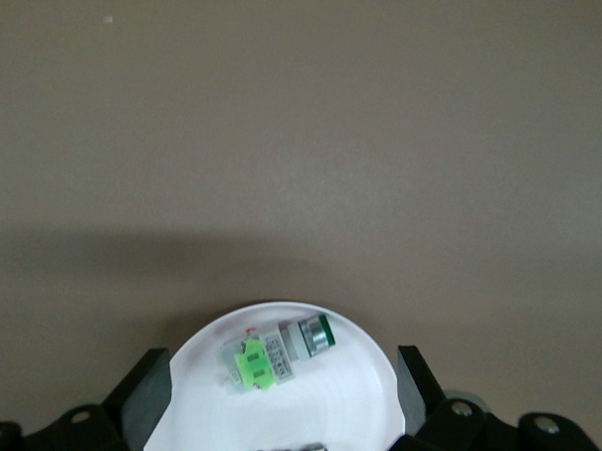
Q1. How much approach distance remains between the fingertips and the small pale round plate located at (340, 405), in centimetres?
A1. Approximately 11.6 cm.

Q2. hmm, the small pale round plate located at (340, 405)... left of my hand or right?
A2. Right.

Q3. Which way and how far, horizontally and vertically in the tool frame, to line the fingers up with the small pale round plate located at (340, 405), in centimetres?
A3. 3.6 cm to the right, then 10.0 cm down.

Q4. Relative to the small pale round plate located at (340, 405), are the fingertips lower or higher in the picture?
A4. Higher.

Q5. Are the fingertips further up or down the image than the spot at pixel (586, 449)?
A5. Up.

